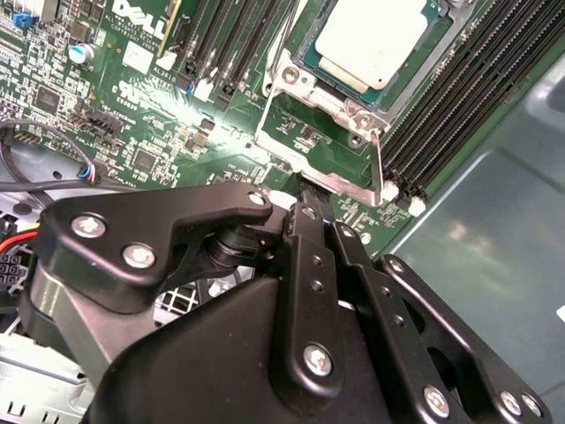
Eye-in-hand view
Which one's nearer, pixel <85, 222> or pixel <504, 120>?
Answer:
pixel <85, 222>
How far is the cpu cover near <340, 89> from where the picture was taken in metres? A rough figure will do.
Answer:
about 0.18 metres
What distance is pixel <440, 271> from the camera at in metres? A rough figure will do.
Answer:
about 0.19 metres
